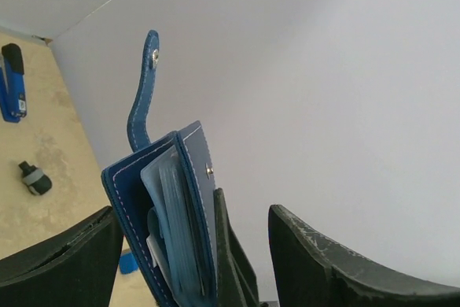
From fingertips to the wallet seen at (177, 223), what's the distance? about 0.9 in
